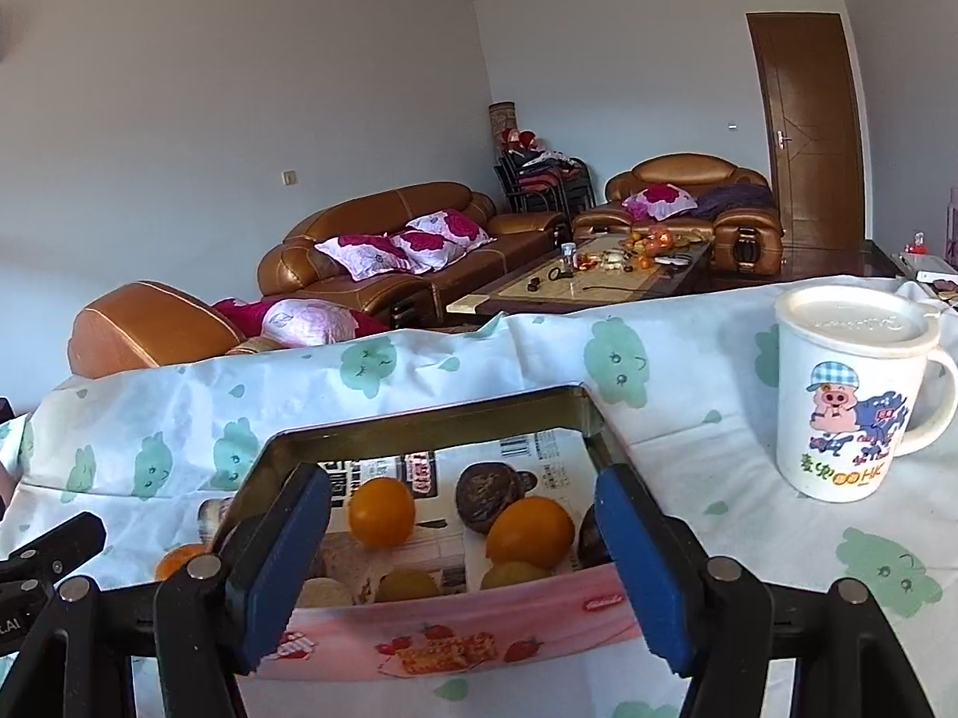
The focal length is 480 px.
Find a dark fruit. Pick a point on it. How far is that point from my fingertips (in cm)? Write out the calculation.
Where the fingertips would meet: at (464, 477), depth ≈ 12.9 cm
Dark fruit: at (487, 489), depth ≈ 23.5 cm
Forward = object depth - fingertip depth = 23.5 - 12.9 = 10.6 cm
Right of the fingertips ≈ 1.3 cm
Down from the fingertips ≈ 3.6 cm
Distance = √(forward² + right² + down²) = √(10.6² + 1.3² + 3.6²) = 11.3 cm
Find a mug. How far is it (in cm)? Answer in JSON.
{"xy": [856, 348], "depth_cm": 15.6}
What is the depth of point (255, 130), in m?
2.497
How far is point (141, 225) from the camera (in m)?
2.023
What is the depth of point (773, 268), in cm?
267.0
